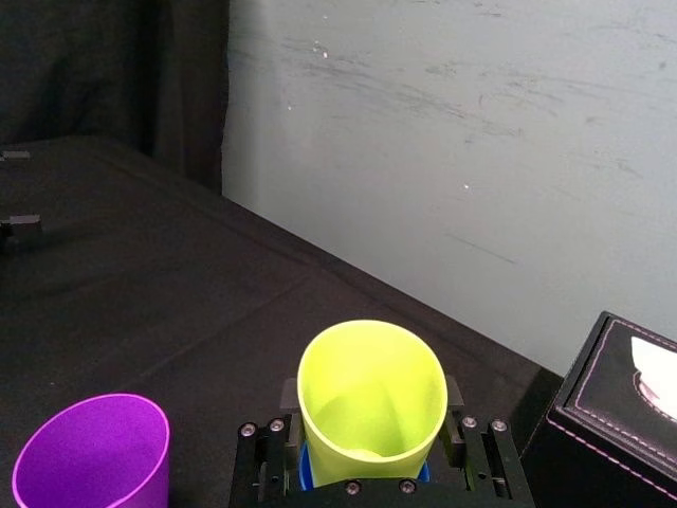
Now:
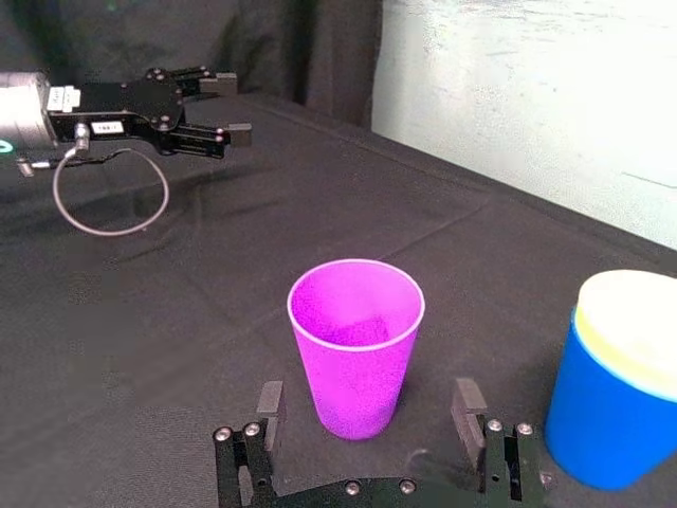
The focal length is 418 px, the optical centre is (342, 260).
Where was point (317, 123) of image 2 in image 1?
[157, 178]
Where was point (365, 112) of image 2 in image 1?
[217, 162]
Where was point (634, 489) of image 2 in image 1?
out of view
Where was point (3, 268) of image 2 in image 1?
out of view
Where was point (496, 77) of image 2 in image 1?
[339, 138]
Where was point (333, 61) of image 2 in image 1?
[182, 109]
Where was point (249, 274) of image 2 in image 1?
[36, 377]
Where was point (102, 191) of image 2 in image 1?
out of view
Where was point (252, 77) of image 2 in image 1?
[89, 120]
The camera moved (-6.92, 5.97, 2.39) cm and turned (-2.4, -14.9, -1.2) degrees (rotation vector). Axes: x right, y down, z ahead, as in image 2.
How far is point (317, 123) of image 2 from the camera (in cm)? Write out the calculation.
In image 1: (157, 178)
Lens distortion: small
Without the rotation = (157, 178) rotated by (2.4, 14.9, 1.2) degrees = (277, 164)
Disparity in y = 164 - 123 = 41 px
Pixels from centre = 164 - 260 = -96 px
Depth = (focal length × move down - pixels from centre × move ahead) / disparity = (418 × 5.97 - (-96) × 2.39) / 41 = (2495.46 - (-229.44)) / 41 = 2724.9 / 41 = 66.5 cm
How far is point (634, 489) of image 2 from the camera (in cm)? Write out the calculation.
In image 1: out of view, so can't triangulate
Depth by eye ≈ 20.2 cm
